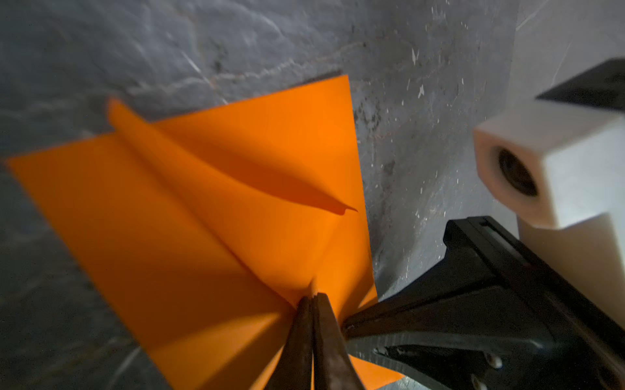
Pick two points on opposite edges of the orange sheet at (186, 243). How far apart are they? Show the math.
True span ≈ 10.8 cm
Endpoints: (76, 258), (366, 221)
Span in the image = √((366 - 76)² + (258 - 221)²) = 292 px
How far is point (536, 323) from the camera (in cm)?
8.4
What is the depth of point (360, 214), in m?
0.117
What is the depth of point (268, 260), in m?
0.078
